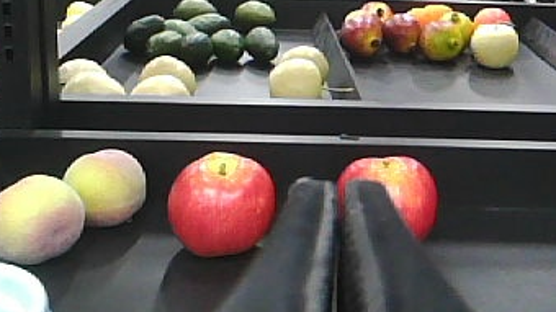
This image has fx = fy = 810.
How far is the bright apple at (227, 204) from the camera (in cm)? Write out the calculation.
Actual size ~ 9.7 cm
Edges: (167, 204), (275, 204)
Apparent size = 275 - 167 = 108 px
Depth = focal length * actual size / apparent size = 810 * 9.7 / 108 = 72.7 cm
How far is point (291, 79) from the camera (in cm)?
108.8
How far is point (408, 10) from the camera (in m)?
1.61
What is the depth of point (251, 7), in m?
1.55
